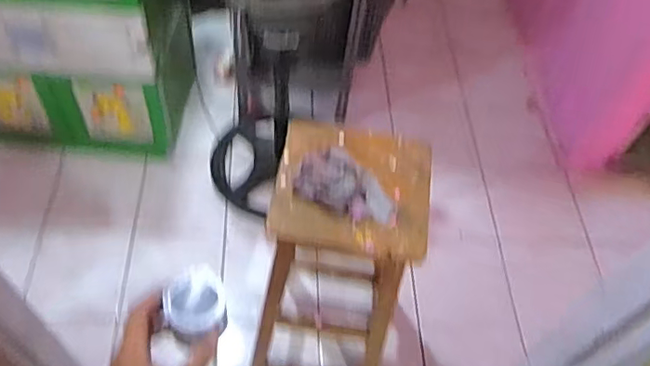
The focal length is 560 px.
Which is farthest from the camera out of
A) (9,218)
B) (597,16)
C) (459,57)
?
(459,57)

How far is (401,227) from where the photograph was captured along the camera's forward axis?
112.8 centimetres

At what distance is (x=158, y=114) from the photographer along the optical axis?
1936 millimetres

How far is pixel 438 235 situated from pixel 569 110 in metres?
0.737

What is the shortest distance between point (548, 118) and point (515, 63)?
1.047 feet

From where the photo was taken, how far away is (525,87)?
2.501 m

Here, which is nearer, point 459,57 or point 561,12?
point 561,12

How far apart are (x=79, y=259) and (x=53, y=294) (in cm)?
14.6

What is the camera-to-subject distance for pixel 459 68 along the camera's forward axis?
8.829 feet

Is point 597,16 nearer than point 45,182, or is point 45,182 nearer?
point 45,182

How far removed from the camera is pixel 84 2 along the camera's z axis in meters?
1.572

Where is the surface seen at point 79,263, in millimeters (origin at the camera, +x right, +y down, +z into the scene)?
(-864, 283, 1882)

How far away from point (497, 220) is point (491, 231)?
106mm

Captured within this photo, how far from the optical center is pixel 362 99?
7.386 ft

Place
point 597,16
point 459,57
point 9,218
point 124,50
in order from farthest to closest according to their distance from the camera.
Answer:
1. point 459,57
2. point 597,16
3. point 9,218
4. point 124,50

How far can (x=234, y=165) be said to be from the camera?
2.118 meters

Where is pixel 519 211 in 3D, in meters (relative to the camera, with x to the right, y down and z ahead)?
(0.738, 0.111, 2.227)

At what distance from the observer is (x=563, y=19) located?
7.569 feet

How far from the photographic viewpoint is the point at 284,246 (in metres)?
1.172

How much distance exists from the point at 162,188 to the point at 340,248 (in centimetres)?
115.3

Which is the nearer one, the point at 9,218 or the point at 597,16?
the point at 9,218

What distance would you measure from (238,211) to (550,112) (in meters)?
1.347

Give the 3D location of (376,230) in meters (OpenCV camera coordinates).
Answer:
(0.096, 0.092, 1.083)
